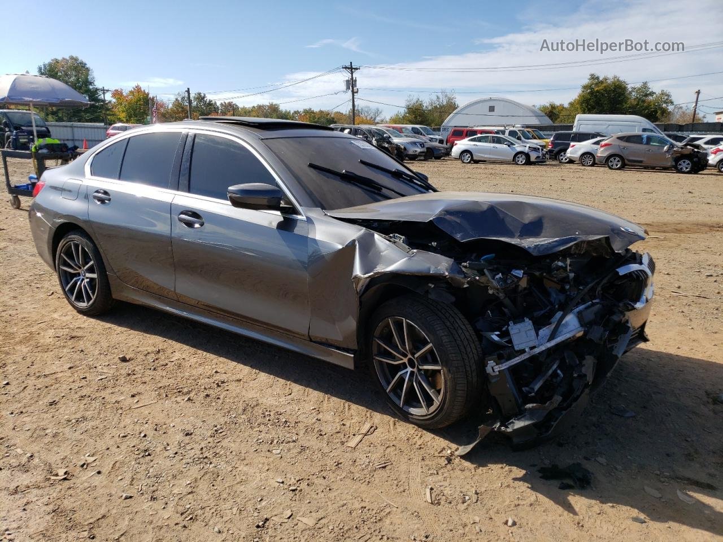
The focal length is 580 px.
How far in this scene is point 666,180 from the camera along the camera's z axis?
63.1 feet

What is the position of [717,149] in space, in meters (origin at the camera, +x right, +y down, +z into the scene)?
(14.43, -4.91, 23.55)

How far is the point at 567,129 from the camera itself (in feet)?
176

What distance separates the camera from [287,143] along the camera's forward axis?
14.1 ft

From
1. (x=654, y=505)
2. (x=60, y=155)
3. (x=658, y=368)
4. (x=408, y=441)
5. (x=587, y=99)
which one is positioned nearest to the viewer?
(x=654, y=505)

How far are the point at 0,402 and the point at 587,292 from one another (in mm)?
3780

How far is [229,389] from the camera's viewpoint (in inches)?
156

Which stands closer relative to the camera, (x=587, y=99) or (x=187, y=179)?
(x=187, y=179)

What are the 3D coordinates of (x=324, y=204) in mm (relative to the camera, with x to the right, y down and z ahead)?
(-245, -444, 3852)

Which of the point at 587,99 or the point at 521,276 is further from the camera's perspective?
the point at 587,99

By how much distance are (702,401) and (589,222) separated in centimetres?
142

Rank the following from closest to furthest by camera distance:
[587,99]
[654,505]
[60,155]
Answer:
1. [654,505]
2. [60,155]
3. [587,99]

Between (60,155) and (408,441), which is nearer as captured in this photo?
(408,441)

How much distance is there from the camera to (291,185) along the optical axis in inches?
153

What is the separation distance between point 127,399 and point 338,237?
1.77 meters

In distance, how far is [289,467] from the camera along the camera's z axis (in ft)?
10.2

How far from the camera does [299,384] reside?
406 centimetres

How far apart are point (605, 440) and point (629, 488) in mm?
443

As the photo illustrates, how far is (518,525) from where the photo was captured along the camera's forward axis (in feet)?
8.73

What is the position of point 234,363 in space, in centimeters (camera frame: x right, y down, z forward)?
(-96, 70, 438)

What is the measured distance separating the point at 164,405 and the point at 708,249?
759 centimetres

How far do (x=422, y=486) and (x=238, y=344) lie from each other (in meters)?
2.27

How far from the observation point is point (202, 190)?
4.27m
